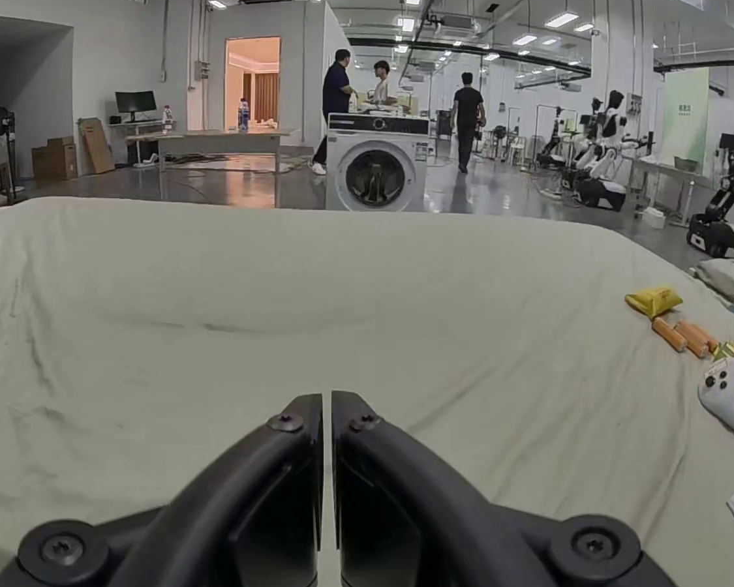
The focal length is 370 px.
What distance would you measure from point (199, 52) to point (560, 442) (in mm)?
7484

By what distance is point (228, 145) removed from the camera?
5.946ft

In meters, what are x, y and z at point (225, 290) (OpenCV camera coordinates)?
(-0.210, -0.001, 0.527)

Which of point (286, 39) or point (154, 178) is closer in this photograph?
point (154, 178)

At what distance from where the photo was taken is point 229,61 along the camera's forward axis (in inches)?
233.27

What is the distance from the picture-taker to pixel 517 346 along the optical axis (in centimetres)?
45.5

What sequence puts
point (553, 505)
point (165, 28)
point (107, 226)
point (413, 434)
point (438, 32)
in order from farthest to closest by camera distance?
point (438, 32) > point (165, 28) > point (107, 226) > point (413, 434) > point (553, 505)

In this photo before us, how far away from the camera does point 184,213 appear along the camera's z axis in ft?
2.832

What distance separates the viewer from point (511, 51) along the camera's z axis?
646.8 centimetres

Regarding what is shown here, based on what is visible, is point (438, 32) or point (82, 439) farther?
point (438, 32)

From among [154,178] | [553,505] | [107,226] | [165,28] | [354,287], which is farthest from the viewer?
[165,28]

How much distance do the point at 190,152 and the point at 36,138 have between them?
4.778 meters

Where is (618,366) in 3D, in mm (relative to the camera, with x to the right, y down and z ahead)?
(325, 105, 410)

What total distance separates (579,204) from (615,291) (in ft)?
14.581

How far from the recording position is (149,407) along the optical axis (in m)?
0.308

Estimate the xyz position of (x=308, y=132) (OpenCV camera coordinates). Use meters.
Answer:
(-1.062, -2.980, 6.383)

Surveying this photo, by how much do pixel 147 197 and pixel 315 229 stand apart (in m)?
3.386

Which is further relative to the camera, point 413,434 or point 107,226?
point 107,226

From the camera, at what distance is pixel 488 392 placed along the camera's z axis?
0.378 metres

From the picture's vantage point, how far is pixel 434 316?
20.19 inches

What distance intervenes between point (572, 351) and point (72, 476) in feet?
1.833

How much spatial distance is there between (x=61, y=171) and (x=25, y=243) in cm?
513.3

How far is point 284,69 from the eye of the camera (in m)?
5.816
